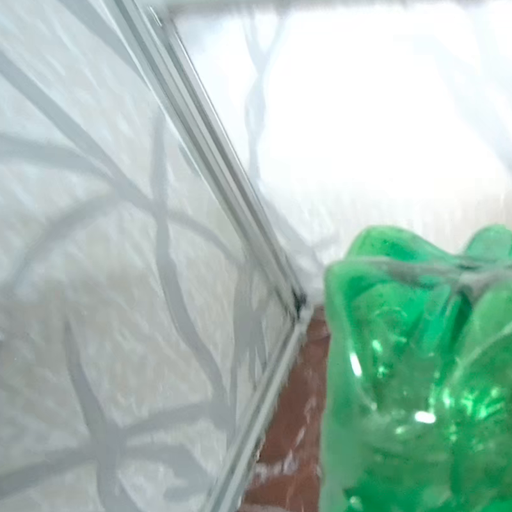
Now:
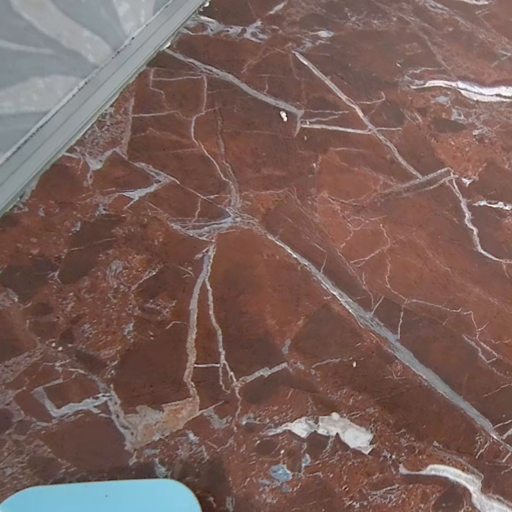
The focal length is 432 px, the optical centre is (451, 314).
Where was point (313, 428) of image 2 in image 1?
out of view
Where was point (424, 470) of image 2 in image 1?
out of view
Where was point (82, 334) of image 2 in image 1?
out of view
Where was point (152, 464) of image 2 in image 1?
out of view
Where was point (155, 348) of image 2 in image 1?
out of view
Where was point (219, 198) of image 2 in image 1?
out of view
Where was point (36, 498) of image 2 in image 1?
out of view
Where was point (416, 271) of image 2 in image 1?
out of view
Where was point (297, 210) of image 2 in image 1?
out of view
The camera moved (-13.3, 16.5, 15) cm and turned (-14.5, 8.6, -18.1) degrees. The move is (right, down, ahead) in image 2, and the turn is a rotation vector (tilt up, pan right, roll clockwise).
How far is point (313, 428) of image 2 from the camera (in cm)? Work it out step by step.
Same point in image 1: out of view, so can't triangulate
Depth by eye ≈ 23.3 cm
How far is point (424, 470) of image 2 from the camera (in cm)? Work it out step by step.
Same point in image 1: out of view, so can't triangulate
Depth by eye ≈ 23.7 cm
